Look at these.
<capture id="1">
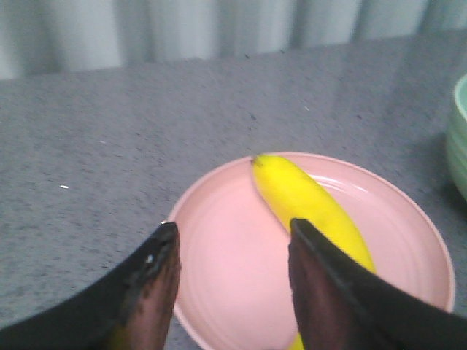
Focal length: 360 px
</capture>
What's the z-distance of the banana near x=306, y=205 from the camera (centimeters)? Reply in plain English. Measured from the camera, the banana near x=306, y=205 is 26.2 cm away.
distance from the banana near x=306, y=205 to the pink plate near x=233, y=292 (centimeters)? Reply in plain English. A string stretched from the banana near x=306, y=205 to the pink plate near x=233, y=292 would measure 8.0 cm.
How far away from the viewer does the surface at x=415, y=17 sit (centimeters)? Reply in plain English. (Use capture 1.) The distance from the camera to the surface at x=415, y=17 is 63.9 cm.
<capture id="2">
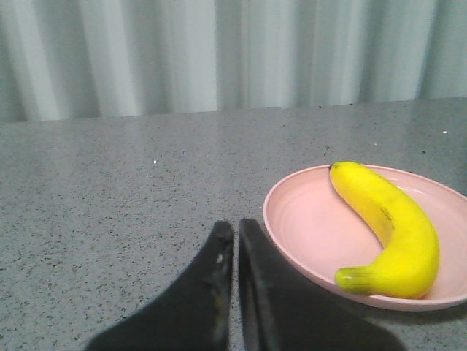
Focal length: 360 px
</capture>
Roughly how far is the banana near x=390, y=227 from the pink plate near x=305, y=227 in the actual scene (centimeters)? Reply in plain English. Measured in 3D, the distance from the banana near x=390, y=227 to the pink plate near x=305, y=227 is 8.2 cm.
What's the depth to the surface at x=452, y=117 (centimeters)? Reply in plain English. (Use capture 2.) From where the picture was taken, the surface at x=452, y=117 is about 65.1 cm away.
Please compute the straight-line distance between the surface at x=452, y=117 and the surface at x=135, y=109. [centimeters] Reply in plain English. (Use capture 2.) A string stretched from the surface at x=452, y=117 to the surface at x=135, y=109 would measure 58.1 cm.
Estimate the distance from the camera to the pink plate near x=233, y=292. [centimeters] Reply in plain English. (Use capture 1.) Seen from the camera, the pink plate near x=233, y=292 lies at a depth of 25.0 cm.
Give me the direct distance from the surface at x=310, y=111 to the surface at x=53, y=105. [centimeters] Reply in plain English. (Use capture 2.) In the real scene, the surface at x=310, y=111 and the surface at x=53, y=105 are separated by 47.8 cm, point to point.
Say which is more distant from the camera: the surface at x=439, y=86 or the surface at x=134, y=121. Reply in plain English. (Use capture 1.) Between the surface at x=134, y=121 and the surface at x=439, y=86, the one that lies farther from the camera is the surface at x=439, y=86.
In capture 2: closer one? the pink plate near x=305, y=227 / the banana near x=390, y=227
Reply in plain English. Depth-wise, of the pink plate near x=305, y=227 and the banana near x=390, y=227, the nearer is the banana.
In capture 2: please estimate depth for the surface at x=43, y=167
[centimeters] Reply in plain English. The image puts the surface at x=43, y=167 at a depth of 47.0 cm.
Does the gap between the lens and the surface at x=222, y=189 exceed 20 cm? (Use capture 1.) yes
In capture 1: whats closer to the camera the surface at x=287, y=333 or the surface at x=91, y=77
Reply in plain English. Depth-wise, of the surface at x=287, y=333 and the surface at x=91, y=77, the nearer is the surface at x=287, y=333.
